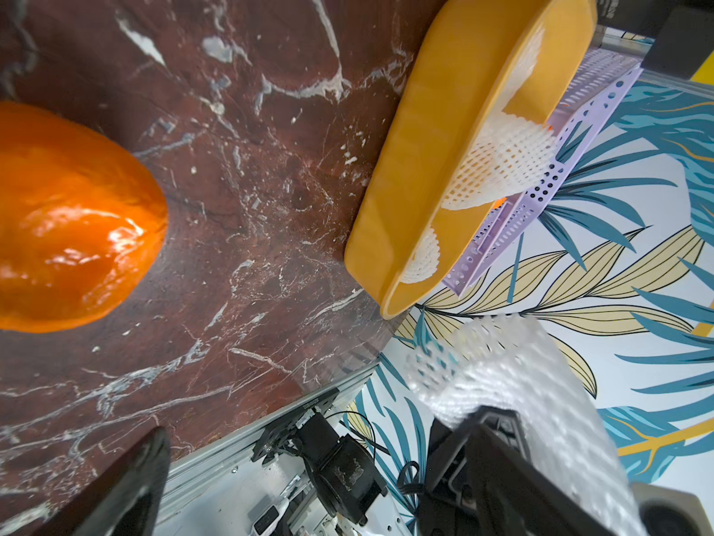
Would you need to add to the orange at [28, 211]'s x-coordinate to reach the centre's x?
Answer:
Yes.
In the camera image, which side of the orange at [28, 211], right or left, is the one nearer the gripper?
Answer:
Right.
